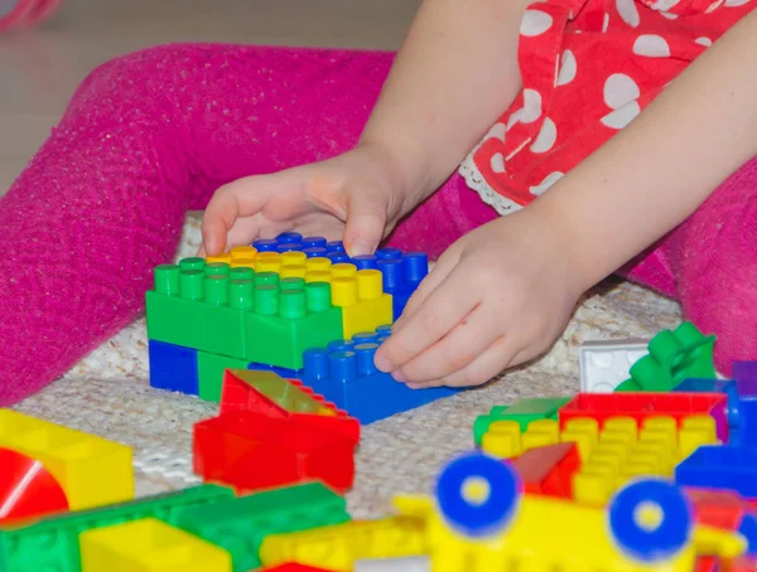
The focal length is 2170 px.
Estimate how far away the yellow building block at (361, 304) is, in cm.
114.0
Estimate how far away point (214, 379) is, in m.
1.15
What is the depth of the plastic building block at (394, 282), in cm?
117.3
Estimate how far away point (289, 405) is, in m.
1.04
